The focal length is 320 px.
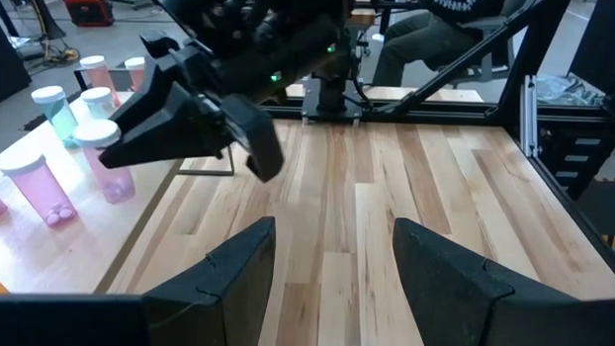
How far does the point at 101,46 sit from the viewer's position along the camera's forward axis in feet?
11.842

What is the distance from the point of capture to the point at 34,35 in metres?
3.566

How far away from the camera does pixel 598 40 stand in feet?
8.541

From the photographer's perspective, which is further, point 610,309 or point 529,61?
point 529,61

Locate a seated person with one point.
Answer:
(458,22)

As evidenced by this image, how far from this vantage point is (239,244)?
0.267ft

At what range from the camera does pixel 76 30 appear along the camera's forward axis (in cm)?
413.8

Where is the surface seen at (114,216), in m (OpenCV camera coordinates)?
(-0.166, 0.038, 0.275)

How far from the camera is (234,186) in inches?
20.94

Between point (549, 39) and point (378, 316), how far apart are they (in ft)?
1.901

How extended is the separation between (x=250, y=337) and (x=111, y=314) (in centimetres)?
4.9

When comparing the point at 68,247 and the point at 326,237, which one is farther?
the point at 326,237

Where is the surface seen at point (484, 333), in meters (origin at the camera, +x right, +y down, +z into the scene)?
(0.034, 0.031, 0.060)

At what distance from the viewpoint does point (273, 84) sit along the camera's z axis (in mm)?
247

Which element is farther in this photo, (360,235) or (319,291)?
(360,235)

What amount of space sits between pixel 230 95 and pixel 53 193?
166 mm

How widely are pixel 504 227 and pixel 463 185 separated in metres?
0.099

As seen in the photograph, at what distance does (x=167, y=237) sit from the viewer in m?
0.447
